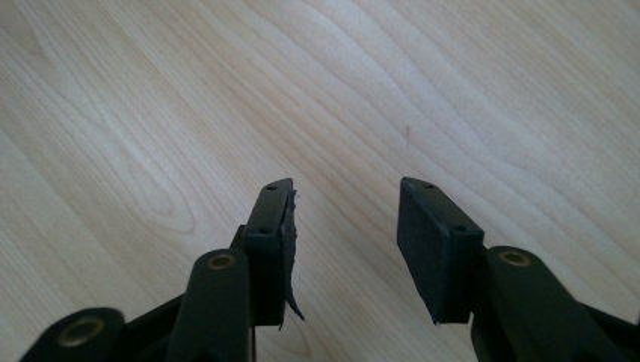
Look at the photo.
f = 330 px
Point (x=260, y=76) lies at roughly 15.5 cm from the camera.
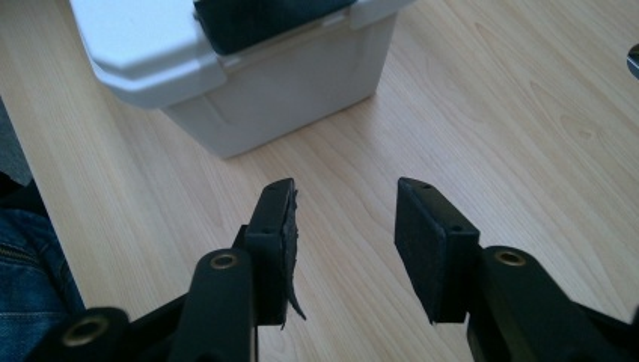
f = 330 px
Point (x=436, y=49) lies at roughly 30.1 cm from the camera.
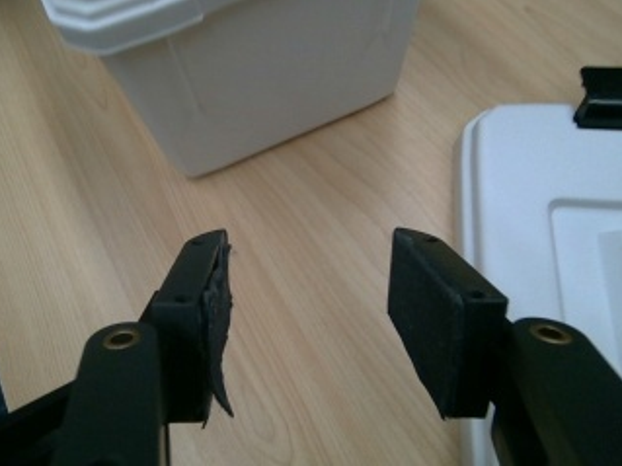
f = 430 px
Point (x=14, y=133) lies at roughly 29.1 cm from the camera.
